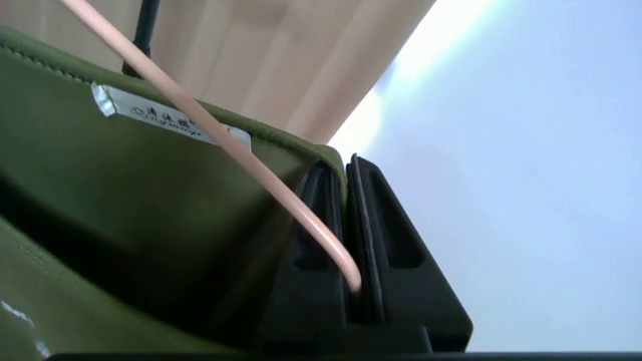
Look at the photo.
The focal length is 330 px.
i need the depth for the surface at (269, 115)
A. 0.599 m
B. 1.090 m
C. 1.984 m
B.
